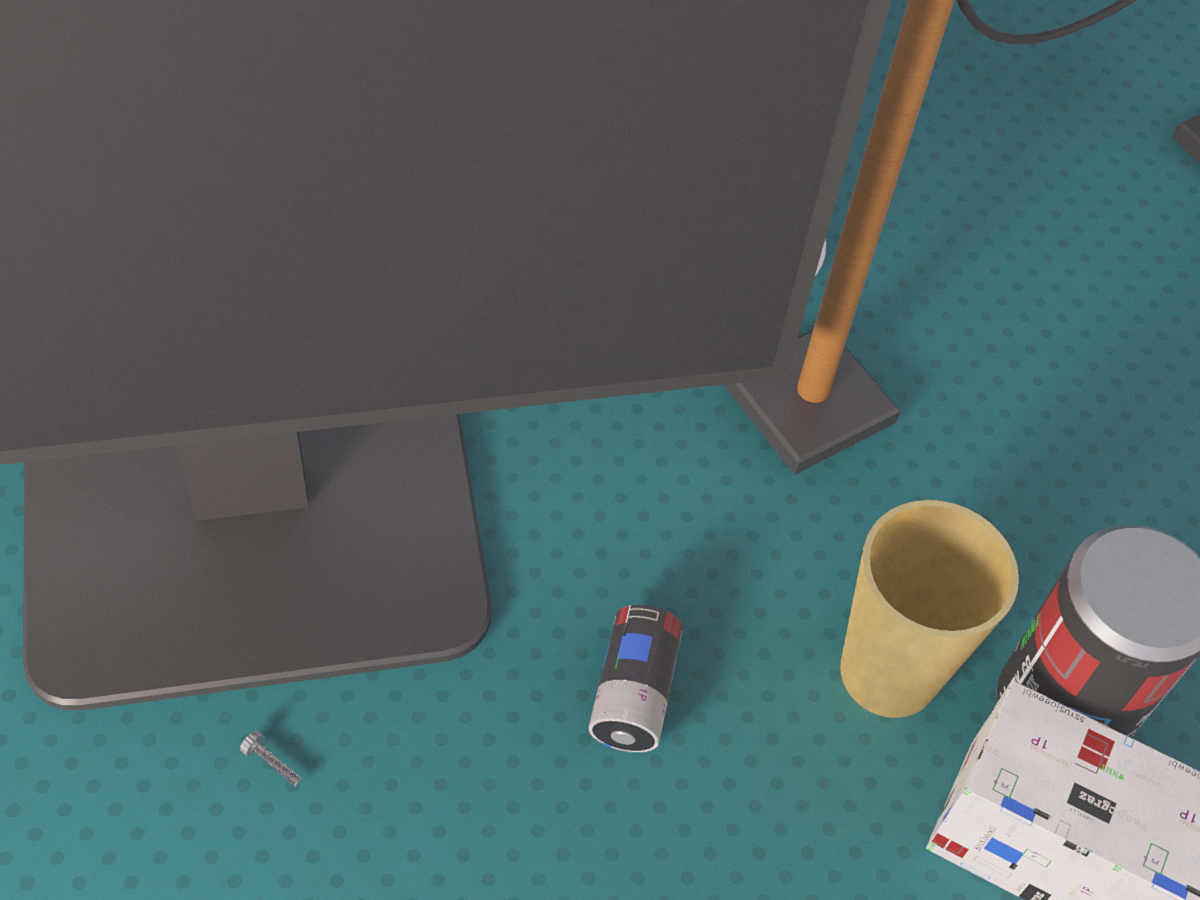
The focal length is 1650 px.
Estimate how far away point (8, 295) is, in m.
0.638
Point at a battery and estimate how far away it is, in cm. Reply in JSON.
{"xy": [636, 678], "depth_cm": 75.7}
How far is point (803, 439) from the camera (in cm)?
86.0
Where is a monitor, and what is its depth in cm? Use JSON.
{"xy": [367, 284], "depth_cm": 67.2}
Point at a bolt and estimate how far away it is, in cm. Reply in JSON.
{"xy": [257, 748], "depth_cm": 75.2}
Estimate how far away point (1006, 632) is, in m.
0.822
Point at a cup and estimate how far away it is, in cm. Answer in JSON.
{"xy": [930, 588], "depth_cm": 78.0}
